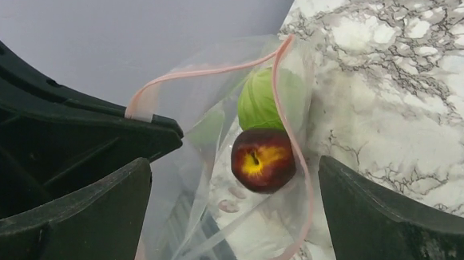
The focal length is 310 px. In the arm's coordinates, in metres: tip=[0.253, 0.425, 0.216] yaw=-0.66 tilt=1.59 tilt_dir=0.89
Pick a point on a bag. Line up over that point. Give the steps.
Bag: at (238, 235)
Spot straight below the gripper: (440, 252)
Gap right in the image ~ -0.255 m
Gap up in the image ~ 0.095 m
Image right, in the arm's axes = (cos(yaw), sin(yaw)) = (cos(-0.66), sin(-0.66)) = (0.790, -0.613)
Image up, in the arm's axes = (-sin(yaw), cos(yaw)) = (0.613, 0.790)
Move = gap right * image right + gap up * image up = -0.255 * (0.790, -0.613) + 0.095 * (0.613, 0.790) = (-0.143, 0.231) m
Goal = tip + move = (0.253, 0.425) + (-0.143, 0.231) = (0.110, 0.656) m
Length of the move = sqrt((-0.143)**2 + 0.231**2) = 0.272 m
Already lined up (within 0.02 m)? 0.272 >= 0.02, so no
